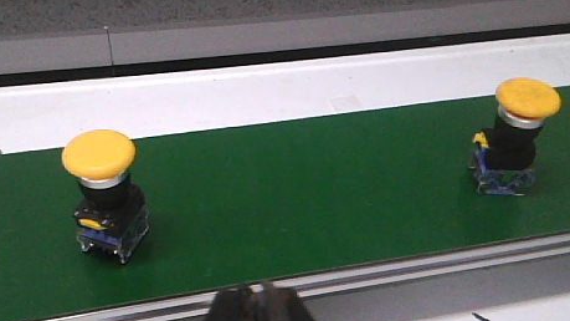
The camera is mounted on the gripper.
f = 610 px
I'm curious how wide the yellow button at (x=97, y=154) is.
3.9 cm.
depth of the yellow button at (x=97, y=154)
33.8 cm.
